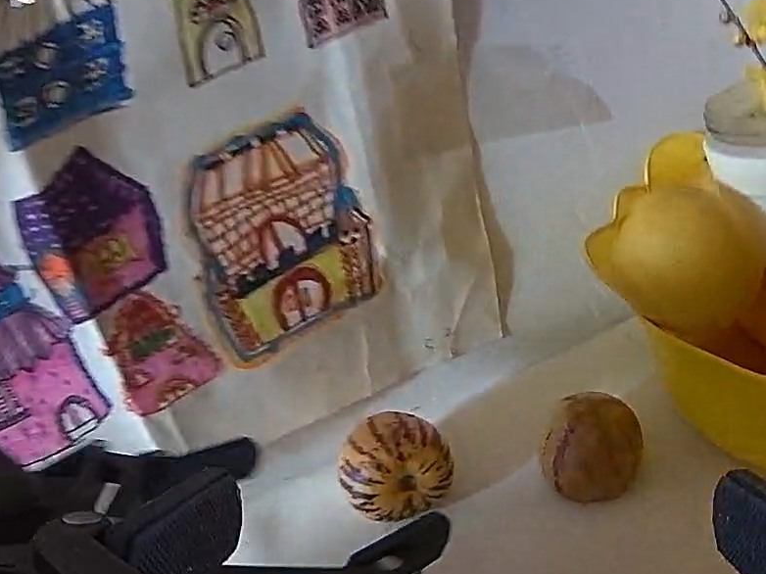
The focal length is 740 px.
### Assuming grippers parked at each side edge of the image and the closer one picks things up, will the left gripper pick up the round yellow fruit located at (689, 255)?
no

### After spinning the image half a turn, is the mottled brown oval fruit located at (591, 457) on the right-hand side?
no

